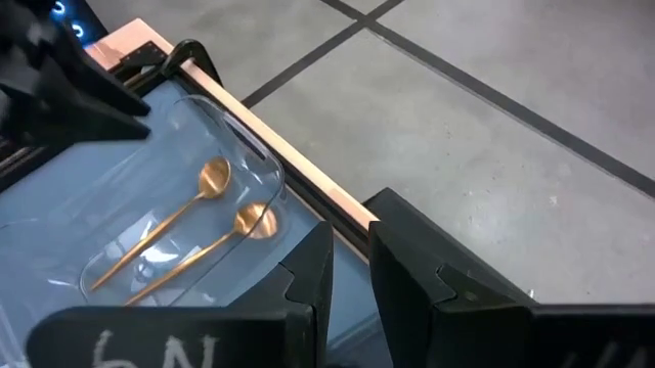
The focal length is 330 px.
Left or right: which way must the jaws travel to line up with the handle at 154,235?
Left.
how far is the handle at 154,235 in front of gripper along the direction its pointing
A rough figure will do.
246 millimetres.
left or right of the gripper, the gold spoon at 217,172?
Left.
Range to the gold spoon at 217,172? A rough figure will do.
409 millimetres.
